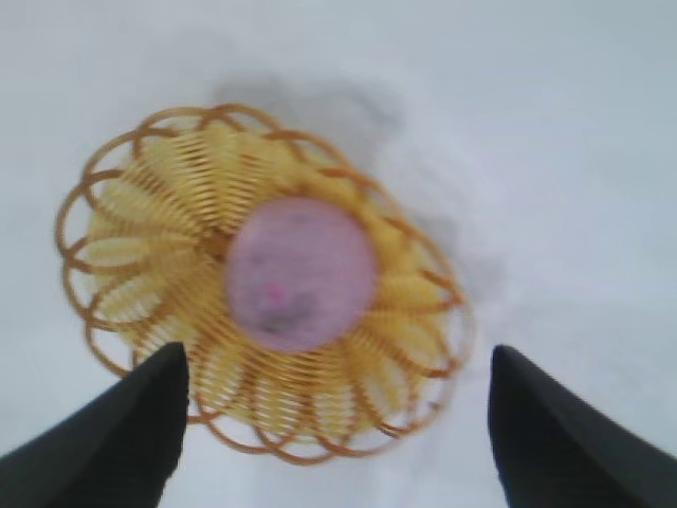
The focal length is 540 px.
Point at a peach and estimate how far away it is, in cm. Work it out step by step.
Location: (302, 274)
Edge pixels: (301, 198), (301, 351)
Size in pixels = 351 − 198 = 153 px
True size ≈ 7.1 cm
Depth = focal length × true size ÷ size in pixels = 540 × 7.1 ÷ 153 = 25.1 cm
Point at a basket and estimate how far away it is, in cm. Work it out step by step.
Location: (127, 255)
Edge pixels: (84, 167), (445, 406)
Size in pixels = √((445 − 84)² + (406 − 167)²) = 433 px
True size ≈ 21.6 cm
Depth = focal length × true size ÷ size in pixels = 540 × 21.6 ÷ 433 = 26.9 cm
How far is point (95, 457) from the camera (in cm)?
7.8
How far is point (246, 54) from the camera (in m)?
0.26
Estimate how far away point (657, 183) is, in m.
0.27
